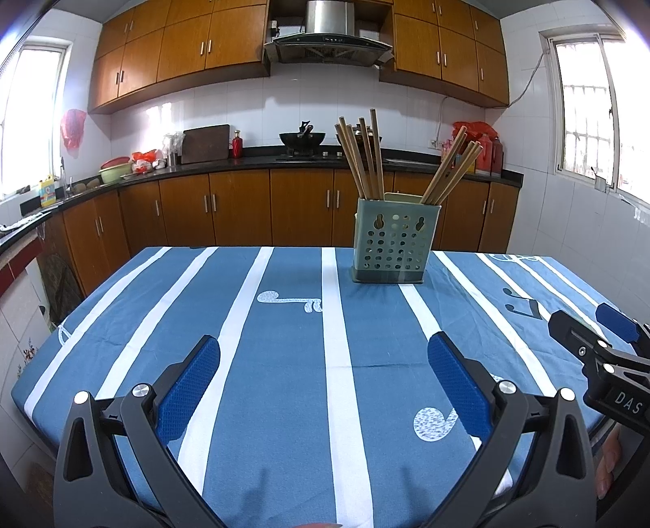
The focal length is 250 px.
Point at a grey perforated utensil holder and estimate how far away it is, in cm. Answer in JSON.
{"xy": [396, 228], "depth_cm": 37.9}
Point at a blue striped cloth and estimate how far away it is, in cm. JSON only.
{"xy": [323, 416], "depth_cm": 19.9}
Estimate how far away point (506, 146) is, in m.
1.598
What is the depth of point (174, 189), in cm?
134.2
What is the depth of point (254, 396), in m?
0.214
